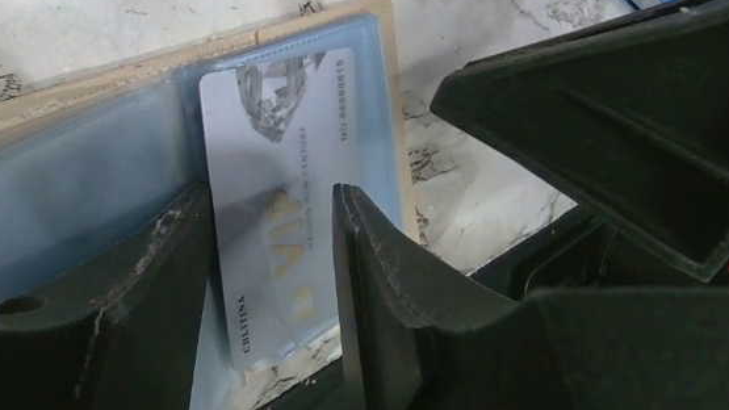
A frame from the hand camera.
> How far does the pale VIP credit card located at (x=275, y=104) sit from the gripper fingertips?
It measures 25 millimeters.
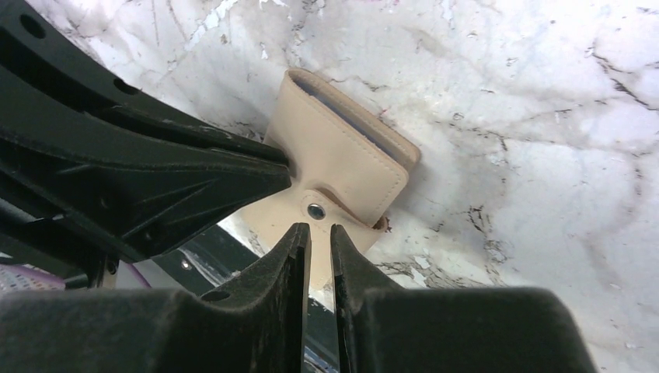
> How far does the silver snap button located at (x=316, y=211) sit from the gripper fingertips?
It measures 29 millimeters.
